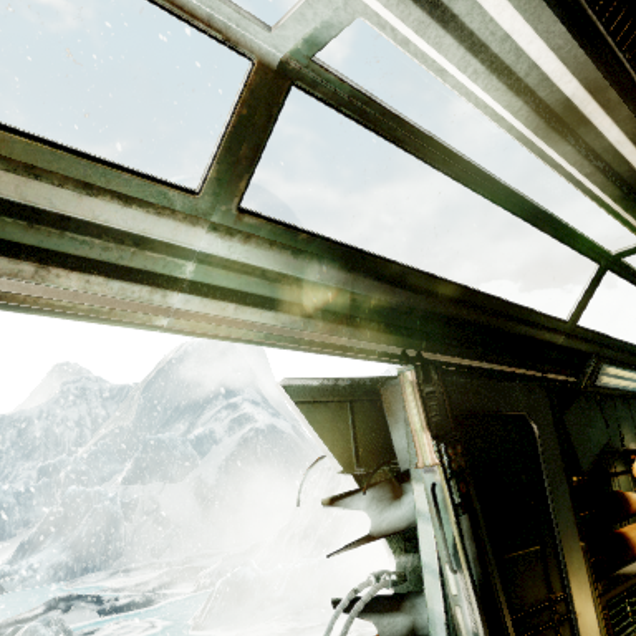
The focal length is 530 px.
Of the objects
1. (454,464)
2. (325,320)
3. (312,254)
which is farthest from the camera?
(454,464)

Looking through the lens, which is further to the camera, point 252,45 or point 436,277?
point 436,277

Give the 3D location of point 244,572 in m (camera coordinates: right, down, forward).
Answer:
(-2.10, 7.70, 17.24)

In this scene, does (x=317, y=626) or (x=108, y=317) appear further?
(x=317, y=626)

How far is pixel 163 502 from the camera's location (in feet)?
154

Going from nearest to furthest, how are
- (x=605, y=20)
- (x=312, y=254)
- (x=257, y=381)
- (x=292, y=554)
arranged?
1. (x=605, y=20)
2. (x=312, y=254)
3. (x=292, y=554)
4. (x=257, y=381)

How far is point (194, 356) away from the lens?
245ft

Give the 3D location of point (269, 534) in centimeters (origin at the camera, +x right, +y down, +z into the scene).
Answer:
(-358, 1720, 4483)

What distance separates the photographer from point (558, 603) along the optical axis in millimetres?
3883

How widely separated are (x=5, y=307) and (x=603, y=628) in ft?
15.2

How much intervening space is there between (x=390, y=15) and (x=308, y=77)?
0.45 metres

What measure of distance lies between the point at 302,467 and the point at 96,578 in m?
20.2

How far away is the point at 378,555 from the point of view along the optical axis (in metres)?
16.3

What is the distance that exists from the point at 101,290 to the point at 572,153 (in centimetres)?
254

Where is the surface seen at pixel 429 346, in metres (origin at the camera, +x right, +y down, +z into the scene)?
(0.79, 0.20, 3.63)

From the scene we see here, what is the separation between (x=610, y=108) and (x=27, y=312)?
2.83 meters

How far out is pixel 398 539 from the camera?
385 cm

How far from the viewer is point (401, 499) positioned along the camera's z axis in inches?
147

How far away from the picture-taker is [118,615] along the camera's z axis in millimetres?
21279

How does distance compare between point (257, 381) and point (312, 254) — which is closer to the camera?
point (312, 254)

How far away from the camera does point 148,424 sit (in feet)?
218

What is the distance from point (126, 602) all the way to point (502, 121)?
78.5ft

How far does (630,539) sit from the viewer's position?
5190 mm
